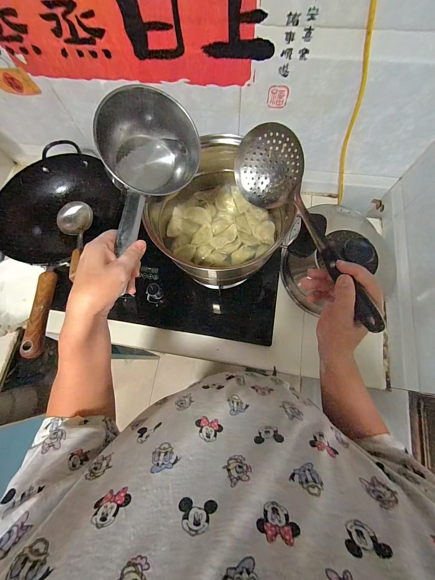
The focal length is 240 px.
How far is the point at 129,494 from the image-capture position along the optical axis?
19.7 cm

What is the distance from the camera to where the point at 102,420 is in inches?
12.74

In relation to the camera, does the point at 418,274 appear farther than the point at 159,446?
Yes

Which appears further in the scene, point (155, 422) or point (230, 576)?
point (155, 422)

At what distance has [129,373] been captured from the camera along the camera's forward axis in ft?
4.582

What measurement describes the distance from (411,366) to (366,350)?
0.346ft

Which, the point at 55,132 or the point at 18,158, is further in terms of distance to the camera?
the point at 18,158

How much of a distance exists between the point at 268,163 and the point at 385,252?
475 mm

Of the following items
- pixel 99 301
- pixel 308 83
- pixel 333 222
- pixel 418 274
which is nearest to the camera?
pixel 99 301

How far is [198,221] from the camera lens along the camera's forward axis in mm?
604

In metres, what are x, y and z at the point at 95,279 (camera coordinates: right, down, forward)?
(-0.141, -0.013, 0.275)

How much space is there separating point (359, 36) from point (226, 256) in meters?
0.443

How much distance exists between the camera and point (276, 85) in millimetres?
493

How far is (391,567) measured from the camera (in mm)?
163

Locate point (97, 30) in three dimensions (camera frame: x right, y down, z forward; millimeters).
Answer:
(-230, -497, 456)

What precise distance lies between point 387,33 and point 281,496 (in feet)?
2.186

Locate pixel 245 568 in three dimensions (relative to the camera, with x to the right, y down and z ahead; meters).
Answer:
(0.018, 0.184, 0.158)

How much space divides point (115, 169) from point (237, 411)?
16.11 inches

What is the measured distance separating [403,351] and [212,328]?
46.9 centimetres

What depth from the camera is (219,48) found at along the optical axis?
0.449m

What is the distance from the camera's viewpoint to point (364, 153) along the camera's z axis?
0.602 metres

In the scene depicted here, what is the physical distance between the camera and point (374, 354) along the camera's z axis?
62.5 centimetres

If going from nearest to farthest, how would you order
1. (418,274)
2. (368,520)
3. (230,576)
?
(230,576) → (368,520) → (418,274)
